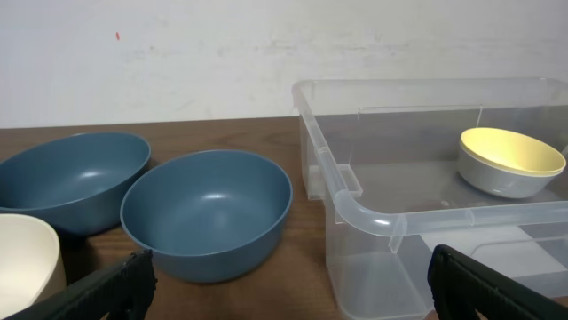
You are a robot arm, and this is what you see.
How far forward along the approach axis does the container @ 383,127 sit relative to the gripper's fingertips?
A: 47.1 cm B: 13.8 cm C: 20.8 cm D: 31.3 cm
D
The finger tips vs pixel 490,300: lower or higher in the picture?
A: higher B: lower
A
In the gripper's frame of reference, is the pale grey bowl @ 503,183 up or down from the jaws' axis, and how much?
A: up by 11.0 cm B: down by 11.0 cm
B
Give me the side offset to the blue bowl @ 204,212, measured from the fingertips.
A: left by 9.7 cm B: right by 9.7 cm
A
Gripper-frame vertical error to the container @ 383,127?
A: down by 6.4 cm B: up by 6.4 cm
A
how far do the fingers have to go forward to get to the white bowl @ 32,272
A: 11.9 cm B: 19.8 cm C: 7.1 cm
A
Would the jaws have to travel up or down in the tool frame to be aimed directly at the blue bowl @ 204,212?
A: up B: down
B
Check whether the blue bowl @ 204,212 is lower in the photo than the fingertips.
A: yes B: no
B
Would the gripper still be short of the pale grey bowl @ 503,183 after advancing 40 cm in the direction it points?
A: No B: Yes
A
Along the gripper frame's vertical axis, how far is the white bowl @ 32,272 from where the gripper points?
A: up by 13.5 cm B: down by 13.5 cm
B
